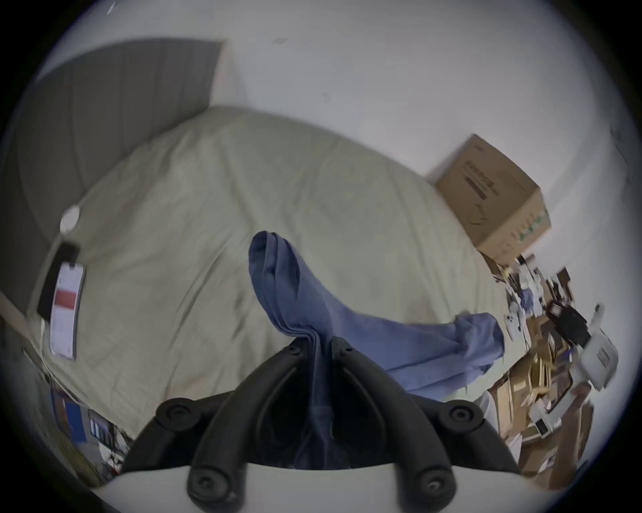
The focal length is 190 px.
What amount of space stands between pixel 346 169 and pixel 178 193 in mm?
526

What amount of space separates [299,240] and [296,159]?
1.081 ft

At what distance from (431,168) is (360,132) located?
557 millimetres

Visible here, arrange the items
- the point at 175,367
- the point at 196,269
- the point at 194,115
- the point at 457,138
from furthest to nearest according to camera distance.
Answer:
the point at 457,138, the point at 194,115, the point at 196,269, the point at 175,367

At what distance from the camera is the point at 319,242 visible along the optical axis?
363 millimetres

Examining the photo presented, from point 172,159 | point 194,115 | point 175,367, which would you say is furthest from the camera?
point 194,115

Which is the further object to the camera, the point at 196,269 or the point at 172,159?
the point at 172,159

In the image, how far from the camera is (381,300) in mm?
341

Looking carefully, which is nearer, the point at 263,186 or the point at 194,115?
the point at 263,186

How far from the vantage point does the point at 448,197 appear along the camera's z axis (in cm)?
102.5

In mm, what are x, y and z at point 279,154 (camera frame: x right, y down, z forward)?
(-128, -314, 516)

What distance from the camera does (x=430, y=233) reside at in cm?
59.2

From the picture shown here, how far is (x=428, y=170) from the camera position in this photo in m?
1.08

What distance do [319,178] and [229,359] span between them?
1.581 feet

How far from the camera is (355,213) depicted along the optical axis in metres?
0.47

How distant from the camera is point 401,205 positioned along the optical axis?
0.62 meters

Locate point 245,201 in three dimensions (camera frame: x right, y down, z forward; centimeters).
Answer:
(-15.2, -11.2, 35.2)

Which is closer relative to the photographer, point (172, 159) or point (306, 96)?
point (172, 159)

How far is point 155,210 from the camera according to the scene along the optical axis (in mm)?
262

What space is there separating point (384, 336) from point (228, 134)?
28.51 inches

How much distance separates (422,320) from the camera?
1.147ft

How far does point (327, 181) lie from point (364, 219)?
158mm

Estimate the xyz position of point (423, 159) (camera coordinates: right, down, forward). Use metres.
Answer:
(0.667, -0.636, 1.017)
